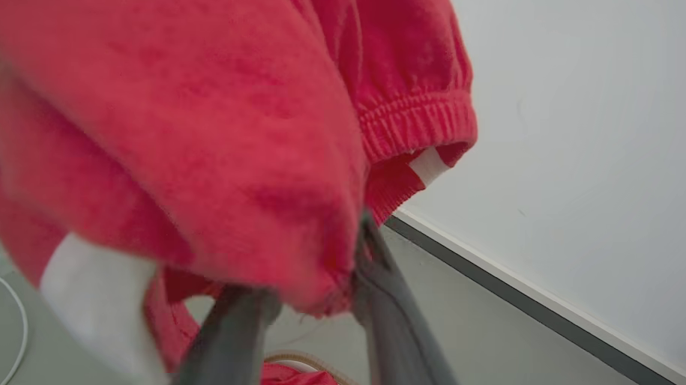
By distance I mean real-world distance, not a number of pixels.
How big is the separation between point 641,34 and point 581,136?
0.158 m

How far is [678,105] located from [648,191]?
0.130 metres

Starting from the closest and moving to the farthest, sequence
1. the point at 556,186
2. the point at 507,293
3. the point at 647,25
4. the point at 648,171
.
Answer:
the point at 647,25, the point at 648,171, the point at 556,186, the point at 507,293

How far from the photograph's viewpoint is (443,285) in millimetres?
787

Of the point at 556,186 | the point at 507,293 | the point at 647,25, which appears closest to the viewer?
the point at 647,25

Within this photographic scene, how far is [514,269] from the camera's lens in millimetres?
753

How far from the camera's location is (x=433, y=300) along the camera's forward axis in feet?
2.438

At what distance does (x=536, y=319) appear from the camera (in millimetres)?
736

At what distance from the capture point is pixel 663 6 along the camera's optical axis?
477 mm

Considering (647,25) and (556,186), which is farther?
(556,186)

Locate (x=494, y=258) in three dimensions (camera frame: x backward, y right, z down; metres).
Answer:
(-0.774, 0.310, 0.135)

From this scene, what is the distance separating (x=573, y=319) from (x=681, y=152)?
13.46 inches

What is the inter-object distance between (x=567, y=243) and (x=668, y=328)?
0.196m

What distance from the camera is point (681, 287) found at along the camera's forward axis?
569 mm

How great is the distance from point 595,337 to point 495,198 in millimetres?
302

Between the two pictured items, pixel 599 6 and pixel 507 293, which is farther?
pixel 507 293

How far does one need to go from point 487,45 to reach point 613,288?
1.538ft

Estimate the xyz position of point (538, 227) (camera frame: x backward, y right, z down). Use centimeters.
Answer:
(-69.2, 35.8, 6.4)

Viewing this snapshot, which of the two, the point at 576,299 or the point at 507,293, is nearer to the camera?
the point at 576,299

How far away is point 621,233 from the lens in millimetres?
604

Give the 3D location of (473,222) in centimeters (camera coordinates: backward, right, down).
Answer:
(-78.2, 27.0, 6.3)

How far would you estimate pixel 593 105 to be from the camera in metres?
0.570

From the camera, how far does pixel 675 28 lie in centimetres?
47.6
